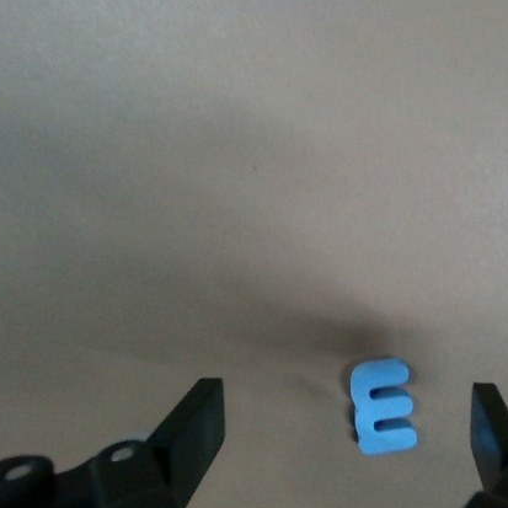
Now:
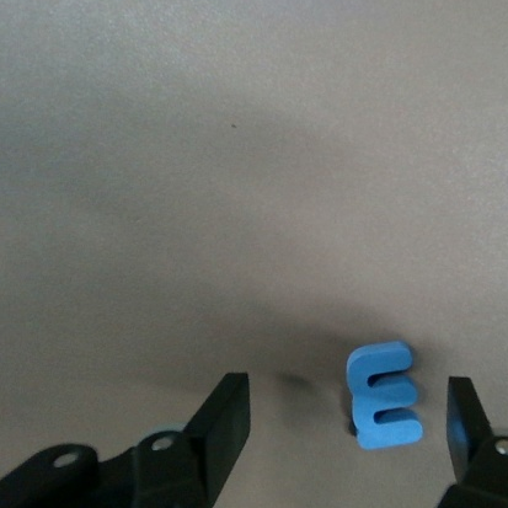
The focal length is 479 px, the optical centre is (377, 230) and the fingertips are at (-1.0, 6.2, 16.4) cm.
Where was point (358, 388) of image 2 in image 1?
[360, 399]
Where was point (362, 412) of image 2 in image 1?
[363, 421]
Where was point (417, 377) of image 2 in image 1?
[413, 390]
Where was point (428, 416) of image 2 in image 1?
[422, 425]
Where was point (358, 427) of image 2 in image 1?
[360, 434]
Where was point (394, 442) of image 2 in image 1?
[391, 448]
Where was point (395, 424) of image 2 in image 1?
[393, 432]
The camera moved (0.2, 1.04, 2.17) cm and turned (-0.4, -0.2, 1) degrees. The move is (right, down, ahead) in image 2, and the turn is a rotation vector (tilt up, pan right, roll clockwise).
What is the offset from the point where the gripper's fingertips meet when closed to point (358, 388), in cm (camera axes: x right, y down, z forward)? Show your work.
Same point in image 1: (360, 399)
Lens distortion: small
With the camera's turn undone = (360, 399) rotated by (0.4, 0.2, -1) degrees = (365, 395)
Shift in x = 365 - 358 = 7 px, too small to triangulate
Depth by eye: about 16.8 cm
Right of the camera = (x - centre x) * depth / focal length = (358 - 377) * 16.8 / 479 = -0.7 cm
Down from the camera = (y - centre y) * depth / focal length = (388 - 230) * 16.8 / 479 = 5.5 cm
From the fingertips = (right, down, depth) - fingertips = (-0.7, 5.5, 16.8) - (-1.0, 6.2, 16.4) = (0.3, -0.7, 0.4) cm
Between the fingers? yes
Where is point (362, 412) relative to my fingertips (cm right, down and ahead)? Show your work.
Same point in image 1: (363, 421)
Lens distortion: small
With the camera's turn undone = (363, 421) rotated by (0.4, 0.2, -1) degrees = (368, 417)
Shift in x = 368 - 362 = 6 px, too small to triangulate
Depth by eye: about 16.9 cm
Right of the camera = (x - centre x) * depth / focal length = (362 - 377) * 16.9 / 479 = -0.5 cm
Down from the camera = (y - centre y) * depth / focal length = (412 - 230) * 16.9 / 479 = 6.4 cm
From the fingertips = (right, down, depth) - fingertips = (-0.5, 6.4, 16.9) - (-1.0, 6.2, 16.4) = (0.5, 0.2, 0.5) cm
Between the fingers? yes
